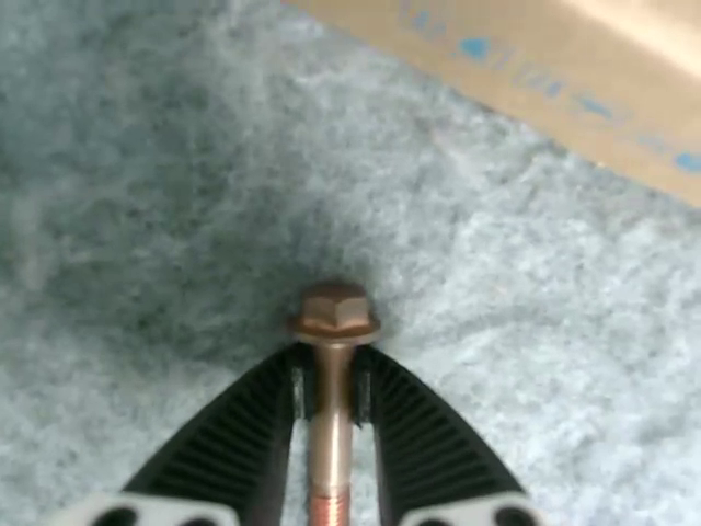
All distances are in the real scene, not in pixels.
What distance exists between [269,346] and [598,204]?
8.2cm

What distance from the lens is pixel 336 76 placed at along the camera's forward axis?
106 millimetres

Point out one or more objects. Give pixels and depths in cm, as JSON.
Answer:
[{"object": "cardboard box", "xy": [548, 87], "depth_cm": 8.3}, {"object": "bolt", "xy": [334, 311], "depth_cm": 10.3}]

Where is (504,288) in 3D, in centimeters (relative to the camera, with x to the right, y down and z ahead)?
(3.3, 0.6, 11.4)

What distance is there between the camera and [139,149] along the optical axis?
0.352 feet

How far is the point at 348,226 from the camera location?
0.111 m

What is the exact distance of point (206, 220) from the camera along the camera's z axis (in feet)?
0.361

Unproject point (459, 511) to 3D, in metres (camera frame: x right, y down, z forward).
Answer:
(0.014, 0.037, 0.074)

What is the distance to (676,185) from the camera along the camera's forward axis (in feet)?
0.335

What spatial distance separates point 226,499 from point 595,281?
9.0 cm

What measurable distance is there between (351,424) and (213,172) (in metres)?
0.064

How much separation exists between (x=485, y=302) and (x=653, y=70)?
0.063 meters

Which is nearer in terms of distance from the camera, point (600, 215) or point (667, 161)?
point (667, 161)

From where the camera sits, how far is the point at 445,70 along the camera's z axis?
10.0cm

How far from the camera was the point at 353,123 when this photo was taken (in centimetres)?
10.8

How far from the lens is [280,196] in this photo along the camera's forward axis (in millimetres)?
110

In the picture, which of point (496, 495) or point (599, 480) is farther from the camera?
point (599, 480)
